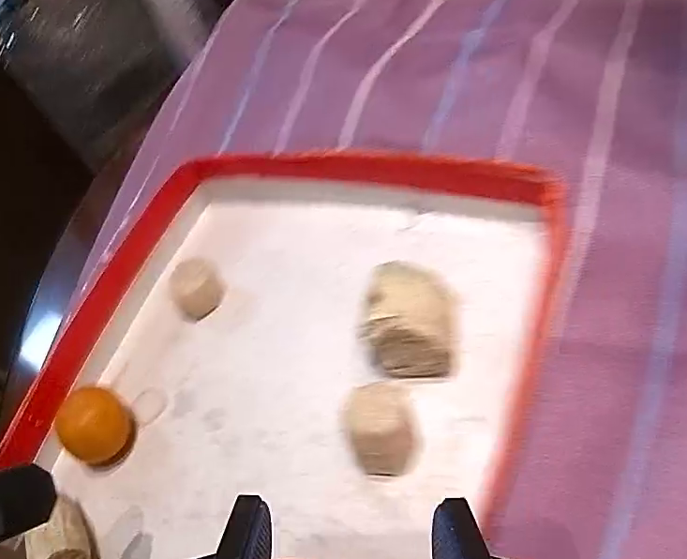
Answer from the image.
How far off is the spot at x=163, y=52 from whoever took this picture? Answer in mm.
About 683 millimeters.

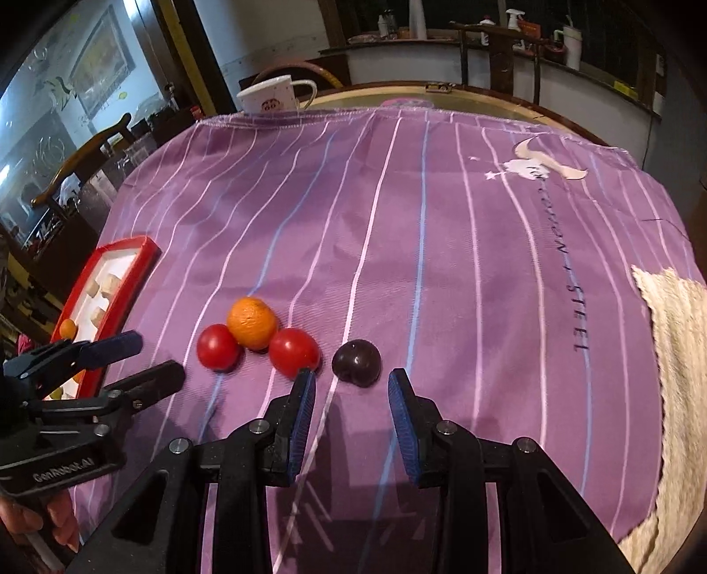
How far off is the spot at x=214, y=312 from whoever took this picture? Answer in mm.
About 208 millimeters.

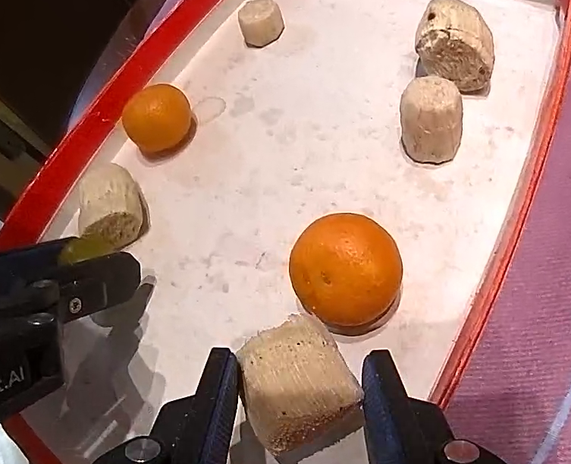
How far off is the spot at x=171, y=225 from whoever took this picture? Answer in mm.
About 200 millimeters.

